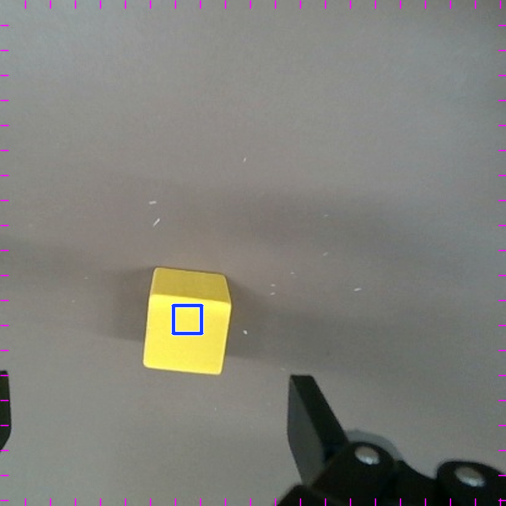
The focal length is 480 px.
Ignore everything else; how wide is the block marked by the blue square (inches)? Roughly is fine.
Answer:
2 in
